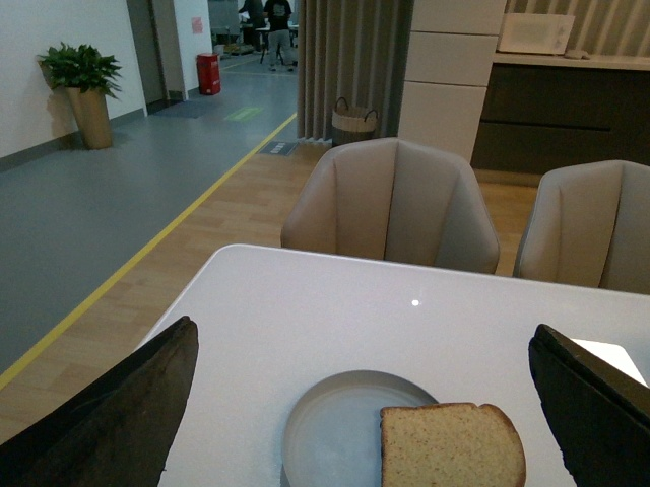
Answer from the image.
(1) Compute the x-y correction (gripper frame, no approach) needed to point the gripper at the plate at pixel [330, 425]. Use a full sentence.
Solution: To center the plate at pixel [330, 425] on the tool axis, the gripper moves 0.1 cm to the left and 34.2 cm down.
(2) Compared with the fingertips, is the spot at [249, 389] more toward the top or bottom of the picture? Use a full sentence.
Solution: The spot at [249, 389] is closer to the bottom edge than the fingertips.
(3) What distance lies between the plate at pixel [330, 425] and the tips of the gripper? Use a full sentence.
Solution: Measured from the fingertips, the plate at pixel [330, 425] is 41.0 cm away.
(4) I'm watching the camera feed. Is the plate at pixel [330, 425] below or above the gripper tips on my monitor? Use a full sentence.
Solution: The plate at pixel [330, 425] appears below the gripper tips in the frame.
